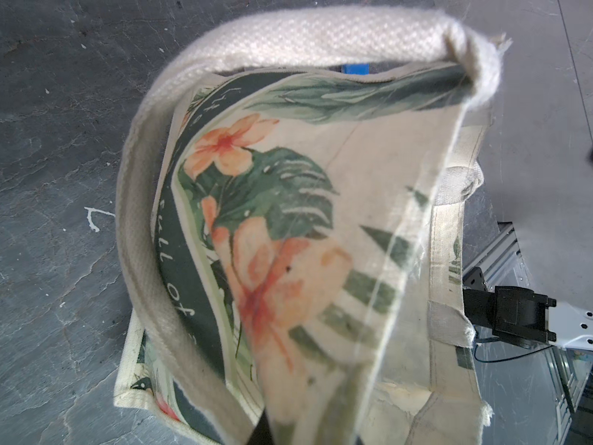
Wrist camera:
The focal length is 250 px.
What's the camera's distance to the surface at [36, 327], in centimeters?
23.4 centimeters or so.
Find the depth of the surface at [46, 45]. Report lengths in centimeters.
Its depth is about 24.8 centimeters.
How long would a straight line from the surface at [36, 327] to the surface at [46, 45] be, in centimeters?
approx 25.3 centimeters
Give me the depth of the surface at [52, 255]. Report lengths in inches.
I'd estimate 9.5 inches.
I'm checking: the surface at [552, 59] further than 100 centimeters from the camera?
No
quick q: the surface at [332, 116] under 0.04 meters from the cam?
No
